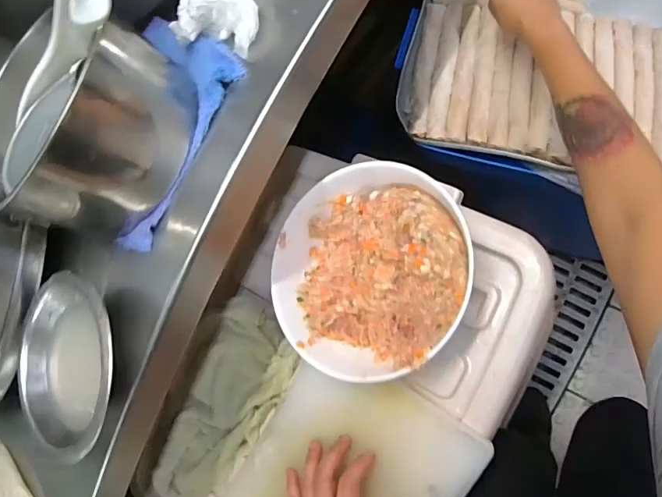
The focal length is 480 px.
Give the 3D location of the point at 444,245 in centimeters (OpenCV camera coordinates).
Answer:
(9.2, -0.3, 38.7)

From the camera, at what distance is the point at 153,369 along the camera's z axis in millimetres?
349

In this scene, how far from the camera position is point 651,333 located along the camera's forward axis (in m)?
0.25

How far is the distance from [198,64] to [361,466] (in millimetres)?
386

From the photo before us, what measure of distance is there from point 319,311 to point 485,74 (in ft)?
1.14

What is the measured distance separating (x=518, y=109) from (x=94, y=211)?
456 mm

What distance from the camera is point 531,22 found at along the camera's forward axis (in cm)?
40.4

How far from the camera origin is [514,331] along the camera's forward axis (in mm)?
410

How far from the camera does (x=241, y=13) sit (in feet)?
1.17

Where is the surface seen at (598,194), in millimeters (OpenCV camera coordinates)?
(207, -43, 332)

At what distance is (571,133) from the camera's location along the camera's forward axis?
0.37 m

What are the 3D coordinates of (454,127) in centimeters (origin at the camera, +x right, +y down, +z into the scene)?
(14.5, -14.3, 54.4)

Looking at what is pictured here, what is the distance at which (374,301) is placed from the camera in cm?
44.0

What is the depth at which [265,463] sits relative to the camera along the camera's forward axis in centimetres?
48.3

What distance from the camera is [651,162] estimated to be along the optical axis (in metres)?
0.30
